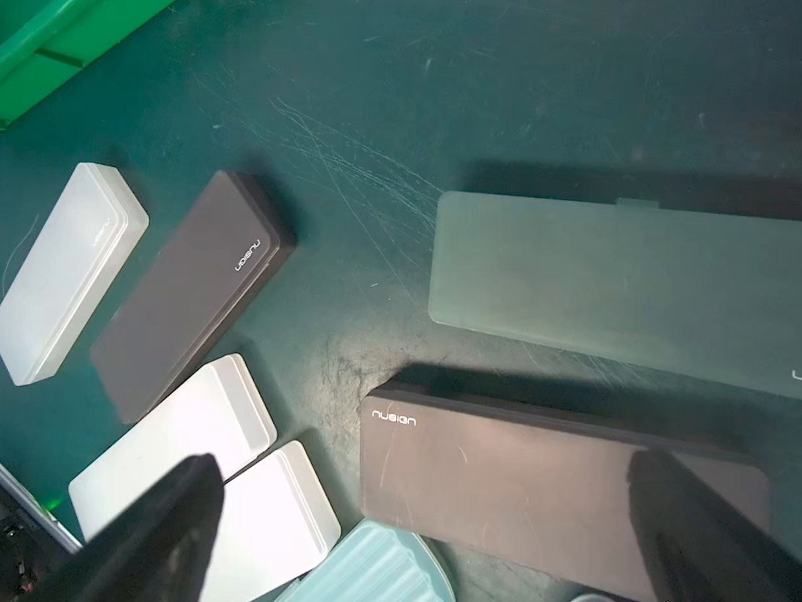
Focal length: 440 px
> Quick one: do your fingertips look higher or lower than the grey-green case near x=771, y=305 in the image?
lower
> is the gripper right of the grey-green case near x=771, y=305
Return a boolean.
false
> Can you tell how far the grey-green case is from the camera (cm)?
18.3 cm
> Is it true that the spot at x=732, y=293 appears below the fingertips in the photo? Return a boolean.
false
